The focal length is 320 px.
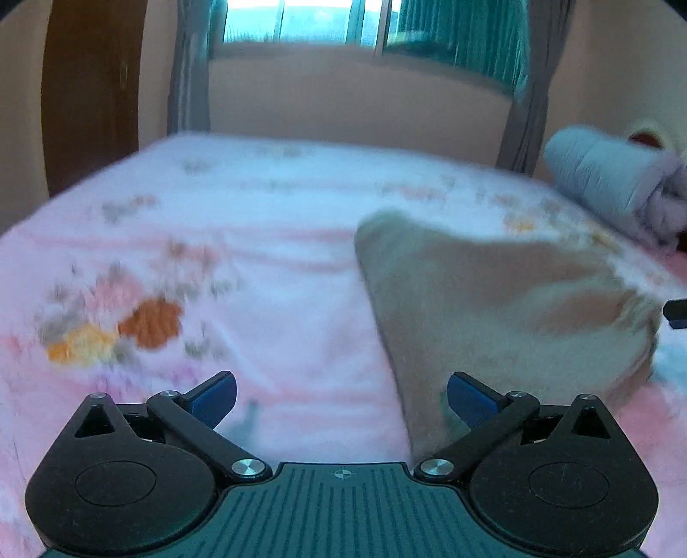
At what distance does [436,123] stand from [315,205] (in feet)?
4.231

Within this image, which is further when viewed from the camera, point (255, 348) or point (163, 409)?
point (255, 348)

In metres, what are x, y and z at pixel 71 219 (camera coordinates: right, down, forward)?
(-0.418, -0.100, 0.360)

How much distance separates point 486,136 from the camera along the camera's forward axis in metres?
1.477

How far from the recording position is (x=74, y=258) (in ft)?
0.909

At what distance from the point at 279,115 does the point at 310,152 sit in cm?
71.4

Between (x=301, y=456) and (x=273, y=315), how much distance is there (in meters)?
0.123

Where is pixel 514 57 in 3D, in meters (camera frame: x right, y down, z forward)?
(0.931, -1.242, 1.275)

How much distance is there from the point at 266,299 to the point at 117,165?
686 mm

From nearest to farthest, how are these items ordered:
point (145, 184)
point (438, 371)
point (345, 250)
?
point (438, 371) → point (345, 250) → point (145, 184)

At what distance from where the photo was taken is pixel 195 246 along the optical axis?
32.6 cm

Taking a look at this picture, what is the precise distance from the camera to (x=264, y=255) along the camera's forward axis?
0.321m

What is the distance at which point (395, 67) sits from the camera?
130.2cm

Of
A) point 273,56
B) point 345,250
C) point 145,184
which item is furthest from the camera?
point 273,56

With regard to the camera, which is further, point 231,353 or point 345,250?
point 345,250

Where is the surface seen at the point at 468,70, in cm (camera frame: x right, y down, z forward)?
(63.1, -107.6, 131.0)

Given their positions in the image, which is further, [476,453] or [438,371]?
[438,371]

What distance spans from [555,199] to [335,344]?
3.335 ft

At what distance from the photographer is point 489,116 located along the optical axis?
4.679ft

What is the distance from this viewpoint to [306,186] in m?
0.548

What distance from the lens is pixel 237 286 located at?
0.274 m

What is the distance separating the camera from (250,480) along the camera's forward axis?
0.188ft

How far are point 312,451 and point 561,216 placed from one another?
0.836 meters
